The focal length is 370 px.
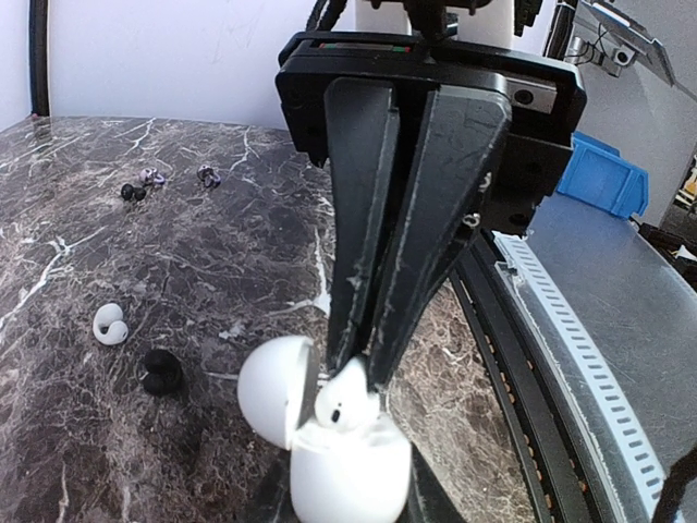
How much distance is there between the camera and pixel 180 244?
28.9 centimetres

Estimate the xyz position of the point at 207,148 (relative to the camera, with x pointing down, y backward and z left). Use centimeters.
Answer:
(-15.5, -47.1, 17.9)

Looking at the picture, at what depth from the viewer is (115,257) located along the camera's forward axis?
25.8cm

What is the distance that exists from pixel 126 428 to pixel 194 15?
0.653m

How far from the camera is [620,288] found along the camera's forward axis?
368mm

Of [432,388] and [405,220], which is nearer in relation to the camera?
[405,220]

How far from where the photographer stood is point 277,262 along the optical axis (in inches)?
11.57

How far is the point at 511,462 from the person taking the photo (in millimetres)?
179

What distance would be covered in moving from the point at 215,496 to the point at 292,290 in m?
0.156

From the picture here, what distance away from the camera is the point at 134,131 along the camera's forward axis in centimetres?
49.5

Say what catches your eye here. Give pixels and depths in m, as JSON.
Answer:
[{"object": "black earbud", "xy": [161, 372], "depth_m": 0.181}, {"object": "loose white earbud", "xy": [109, 324], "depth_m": 0.198}, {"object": "small black bud", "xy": [129, 192], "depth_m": 0.325}, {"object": "purplish bud", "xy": [153, 175], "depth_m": 0.363}]

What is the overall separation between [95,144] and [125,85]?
23.9 centimetres

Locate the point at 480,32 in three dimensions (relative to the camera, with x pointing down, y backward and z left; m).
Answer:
(-0.070, -0.094, -0.043)

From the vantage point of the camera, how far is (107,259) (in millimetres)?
255

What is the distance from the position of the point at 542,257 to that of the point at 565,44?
486 mm

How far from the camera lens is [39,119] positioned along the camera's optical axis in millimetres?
511

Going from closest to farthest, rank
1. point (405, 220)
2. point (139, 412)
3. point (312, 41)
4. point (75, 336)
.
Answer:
point (405, 220), point (312, 41), point (139, 412), point (75, 336)

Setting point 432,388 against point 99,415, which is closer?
point 99,415
